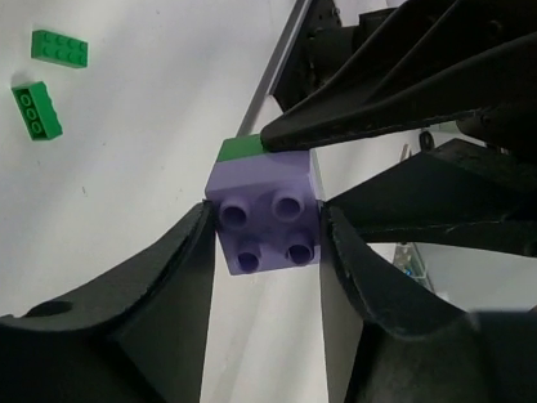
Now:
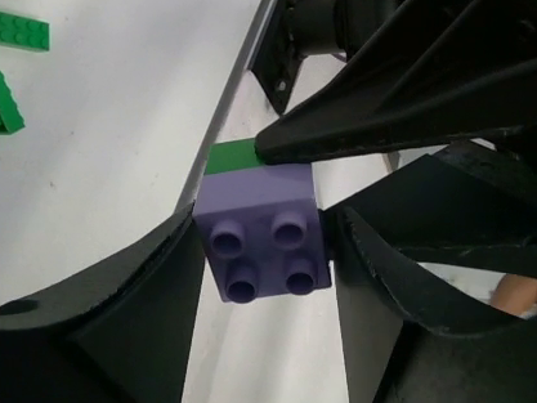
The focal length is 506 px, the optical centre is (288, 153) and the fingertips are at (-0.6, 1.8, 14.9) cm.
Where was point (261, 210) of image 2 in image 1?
[264, 187]
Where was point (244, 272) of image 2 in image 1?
[249, 245]
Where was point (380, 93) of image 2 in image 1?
[370, 88]
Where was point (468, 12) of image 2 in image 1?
[445, 16]
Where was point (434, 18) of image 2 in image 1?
[419, 25]
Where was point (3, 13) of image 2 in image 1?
[48, 32]
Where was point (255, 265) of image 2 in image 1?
[259, 239]
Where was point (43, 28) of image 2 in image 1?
[82, 47]
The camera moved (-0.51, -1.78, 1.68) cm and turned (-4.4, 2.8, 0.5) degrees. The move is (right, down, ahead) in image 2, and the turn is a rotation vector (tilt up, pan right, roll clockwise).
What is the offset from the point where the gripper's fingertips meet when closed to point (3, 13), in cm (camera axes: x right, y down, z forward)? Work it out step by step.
Match in image 1: (48, 32)
Lens distortion: small
With the camera's turn undone = (48, 32) rotated by (4.4, -2.8, -0.5) degrees = (10, -11)
Disparity in y = -11 - 13 = -24 px
Pixels from centre = -11 - 153 = -164 px
Depth = (focal length · move down - pixels from centre · move ahead) / disparity = (506 · (-1.78) - (-164) · 1.68) / (-24) = (-900.68 - (-275.52)) / (-24) = -625.16 / (-24) = 26.0 cm
Right of the camera ≈ -14.8 cm
Down from the camera ≈ -7.3 cm
Offset = (right, down, depth) - fingertips = (-14.8, -7.3, 26.0) - (-0.6, 1.8, 14.9) = (-14.2, -9.1, 11.1) cm
Would closing now pinch that exact spot? no
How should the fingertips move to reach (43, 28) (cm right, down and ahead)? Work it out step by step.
Match in image 1: (82, 47)
Lens distortion: small
With the camera's turn undone = (82, 47) rotated by (4.4, -2.8, -0.5) degrees = (47, 5)
Disparity in y = 5 - 28 = -23 px
Pixels from centre = 5 - 153 = -148 px
Depth = (focal length · move down - pixels from centre · move ahead) / disparity = (506 · (-1.78) - (-148) · 1.68) / (-23) = (-900.68 - (-248.64)) / (-23) = -652.04 / (-23) = 28.3 cm
Right of the camera = (x - centre x) · depth / focal length = (43 - 288) · 28.3 / 506 = -13.7 cm
Down from the camera = (y - centre y) · depth / focal length = (28 - 153) · 28.3 / 506 = -7.0 cm
Offset = (right, down, depth) - fingertips = (-13.7, -7.0, 28.3) - (-0.6, 1.8, 14.9) = (-13.1, -8.8, 13.4) cm
Would closing now pinch that exact spot? no
